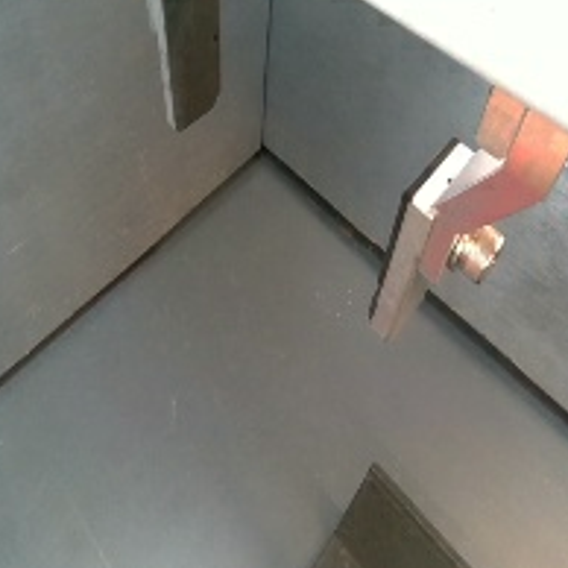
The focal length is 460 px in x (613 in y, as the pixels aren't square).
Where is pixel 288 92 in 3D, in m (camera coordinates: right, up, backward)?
(0.003, 0.124, -0.398)

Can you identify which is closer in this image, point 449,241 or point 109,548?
point 449,241

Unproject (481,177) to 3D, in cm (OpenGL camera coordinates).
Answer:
(4.2, 1.7, -10.1)

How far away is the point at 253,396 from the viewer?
12.15 inches

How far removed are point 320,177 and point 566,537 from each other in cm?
25.0

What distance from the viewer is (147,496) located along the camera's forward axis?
27.4cm

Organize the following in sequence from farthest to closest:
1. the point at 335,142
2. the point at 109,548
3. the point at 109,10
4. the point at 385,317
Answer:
the point at 335,142 > the point at 109,10 > the point at 109,548 > the point at 385,317

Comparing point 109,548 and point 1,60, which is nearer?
point 109,548

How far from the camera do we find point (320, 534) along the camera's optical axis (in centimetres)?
27.1

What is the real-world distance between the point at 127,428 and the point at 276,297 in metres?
0.128

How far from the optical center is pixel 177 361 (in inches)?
12.51

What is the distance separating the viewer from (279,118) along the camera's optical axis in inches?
15.92

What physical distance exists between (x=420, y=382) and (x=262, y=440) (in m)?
0.113

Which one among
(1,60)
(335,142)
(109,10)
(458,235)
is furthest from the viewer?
(335,142)

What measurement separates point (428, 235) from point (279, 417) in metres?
0.207

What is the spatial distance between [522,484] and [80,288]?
31.1 centimetres

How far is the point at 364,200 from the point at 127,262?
18.9 cm

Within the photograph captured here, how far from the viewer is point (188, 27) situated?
0.133 metres

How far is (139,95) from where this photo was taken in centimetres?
34.1

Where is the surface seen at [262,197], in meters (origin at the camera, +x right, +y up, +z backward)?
(-0.019, 0.055, -0.393)

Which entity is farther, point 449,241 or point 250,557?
point 250,557

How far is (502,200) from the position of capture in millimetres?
100

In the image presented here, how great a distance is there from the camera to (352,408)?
1.011ft
